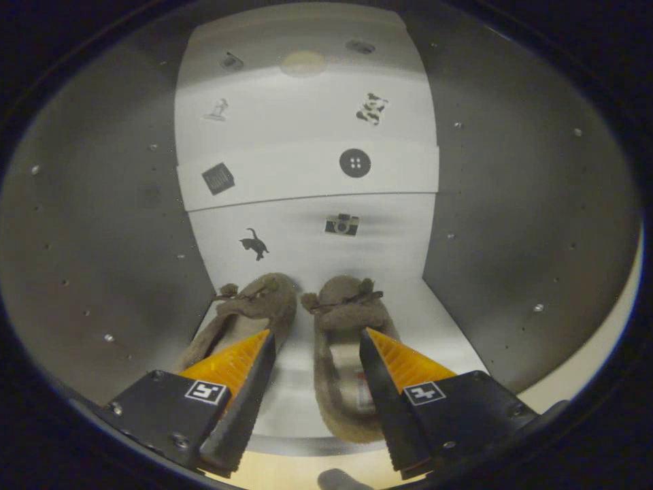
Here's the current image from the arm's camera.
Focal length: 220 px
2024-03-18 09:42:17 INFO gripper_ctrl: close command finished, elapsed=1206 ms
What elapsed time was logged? 1206 ms
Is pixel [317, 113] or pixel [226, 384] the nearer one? It looks like pixel [226, 384] is nearer.
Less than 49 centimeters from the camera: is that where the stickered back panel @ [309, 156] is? Yep.
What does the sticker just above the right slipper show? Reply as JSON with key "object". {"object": "camera"}
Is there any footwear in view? Yes, there is.
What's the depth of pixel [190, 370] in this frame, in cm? The camera is 8 centimeters from pixel [190, 370].
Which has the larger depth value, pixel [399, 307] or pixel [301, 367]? Pixel [399, 307] is the farther one.
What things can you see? A pair of fuzzy brown slippers, a white panel with various stickers including a button and a camera, dark grey side walls, and two gripper fingers with orange parts and black-and-white markers.
